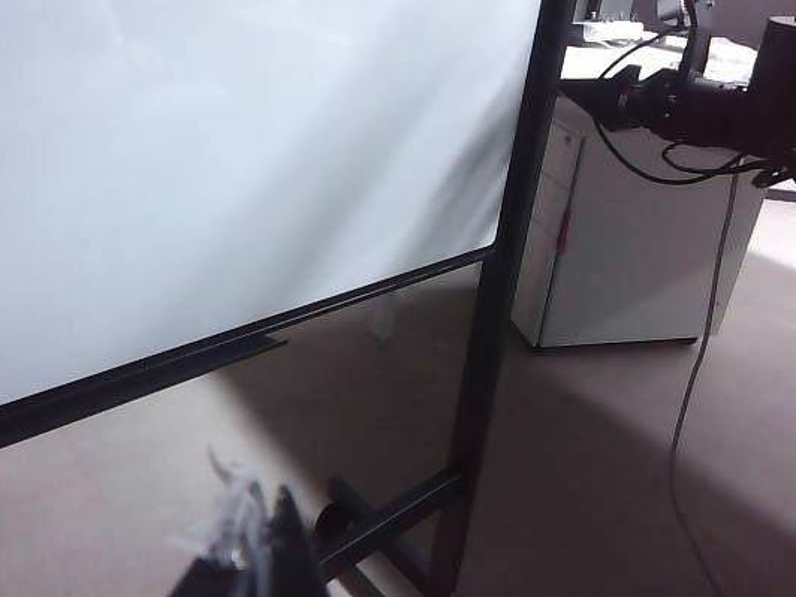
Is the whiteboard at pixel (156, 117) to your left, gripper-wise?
Yes
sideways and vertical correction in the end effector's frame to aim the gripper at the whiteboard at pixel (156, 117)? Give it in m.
left 0.109, then down 0.067
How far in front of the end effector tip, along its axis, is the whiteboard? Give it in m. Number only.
0.366
